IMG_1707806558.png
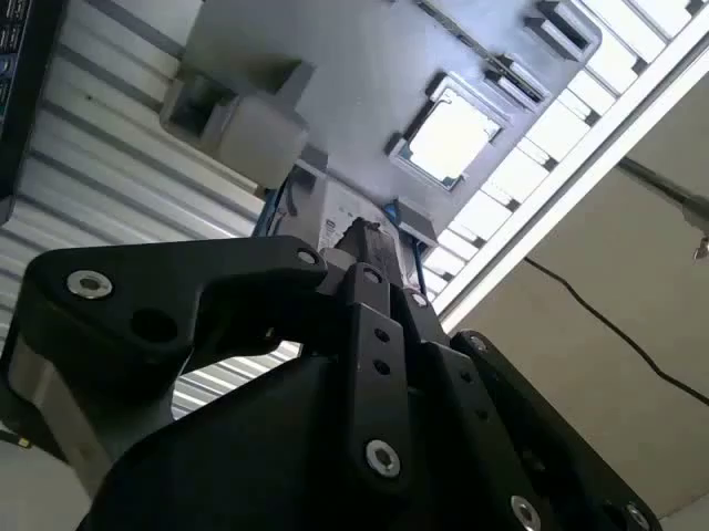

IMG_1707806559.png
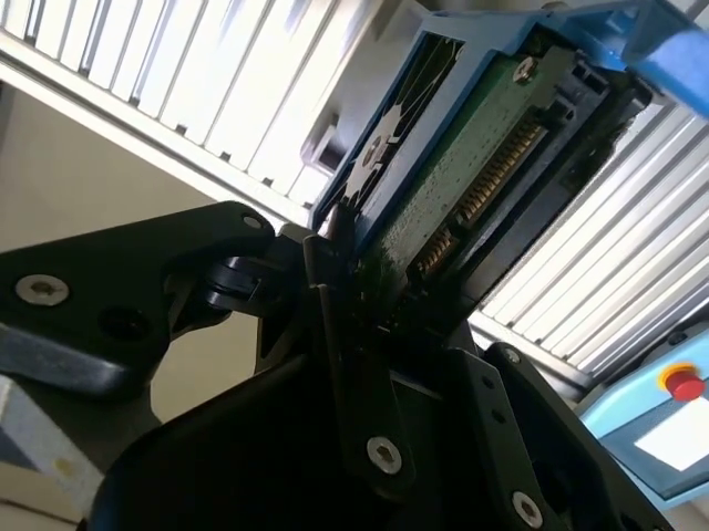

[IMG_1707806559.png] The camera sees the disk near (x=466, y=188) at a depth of four inches.
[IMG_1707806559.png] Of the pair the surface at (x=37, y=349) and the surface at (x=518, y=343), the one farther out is the surface at (x=518, y=343).
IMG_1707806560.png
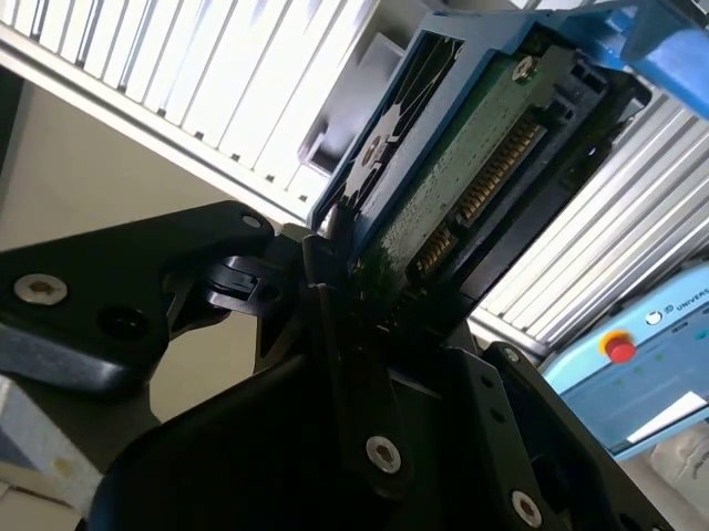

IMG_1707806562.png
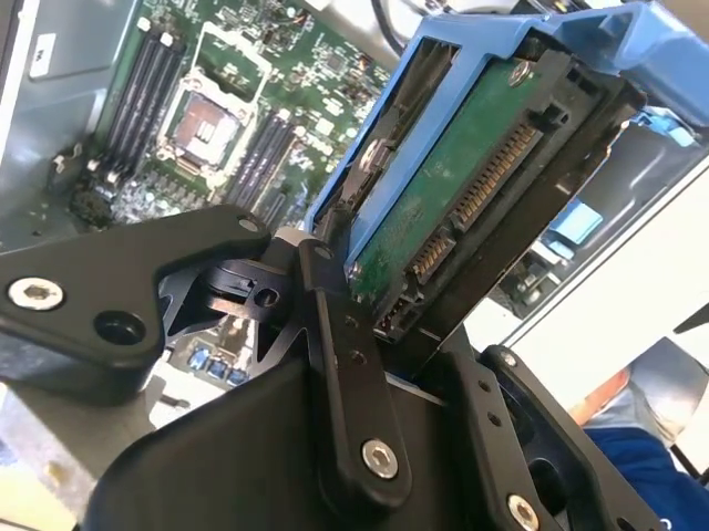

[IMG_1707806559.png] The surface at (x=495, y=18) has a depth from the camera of four inches.
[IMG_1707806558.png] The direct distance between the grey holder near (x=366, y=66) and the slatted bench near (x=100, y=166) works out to eight inches.
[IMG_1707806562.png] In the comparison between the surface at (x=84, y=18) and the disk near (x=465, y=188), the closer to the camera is the disk near (x=465, y=188).
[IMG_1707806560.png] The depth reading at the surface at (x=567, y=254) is nineteen inches.
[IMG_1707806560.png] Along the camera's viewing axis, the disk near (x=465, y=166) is four inches out.
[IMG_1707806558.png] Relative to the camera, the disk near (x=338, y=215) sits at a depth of eleven inches.
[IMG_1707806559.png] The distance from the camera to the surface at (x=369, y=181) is six inches.
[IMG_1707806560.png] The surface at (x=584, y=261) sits nineteen inches from the camera.
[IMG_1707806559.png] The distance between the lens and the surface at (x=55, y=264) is three inches.
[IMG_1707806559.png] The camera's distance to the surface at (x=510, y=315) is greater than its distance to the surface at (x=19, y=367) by fifteen inches.
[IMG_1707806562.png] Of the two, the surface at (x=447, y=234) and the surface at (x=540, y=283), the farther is the surface at (x=540, y=283).
